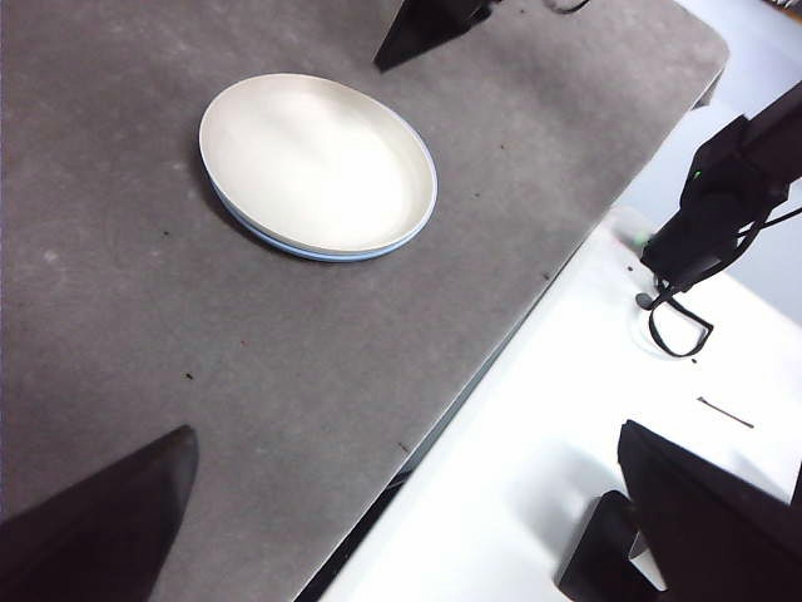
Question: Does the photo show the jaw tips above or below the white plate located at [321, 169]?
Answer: below

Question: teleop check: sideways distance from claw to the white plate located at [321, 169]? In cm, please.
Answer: left by 8 cm

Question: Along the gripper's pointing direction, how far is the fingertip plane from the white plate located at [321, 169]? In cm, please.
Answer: 42 cm

